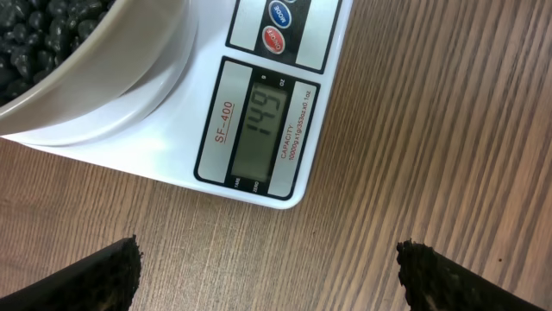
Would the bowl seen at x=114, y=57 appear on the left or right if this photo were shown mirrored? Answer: right
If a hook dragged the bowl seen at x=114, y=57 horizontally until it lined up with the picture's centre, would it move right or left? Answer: right
